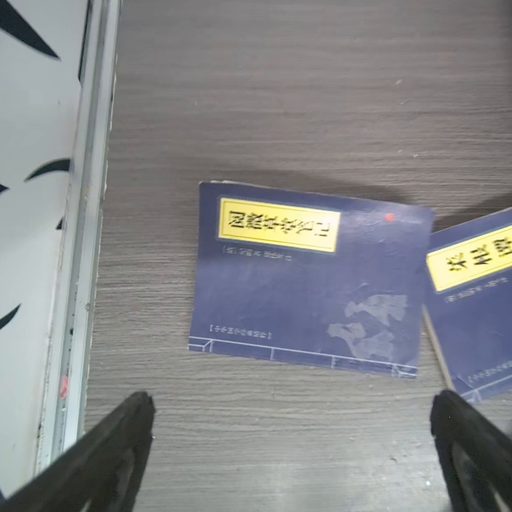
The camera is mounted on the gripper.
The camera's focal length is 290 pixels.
Prompt: whats the distance to the yellow title label located at (301, 227) from the gripper fingers
(Unit: metres) Leave out the unit.
Response: 0.150

Prompt: Should the jaws be shifted right to match up with the navy yellow-labelled book located at (310, 266)? True or false?
Response: True.

Prompt: How much farther forward along the gripper's axis is the navy yellow-labelled book located at (310, 266) than the fingertips, in metres? Leave out the unit.
Response: 0.141

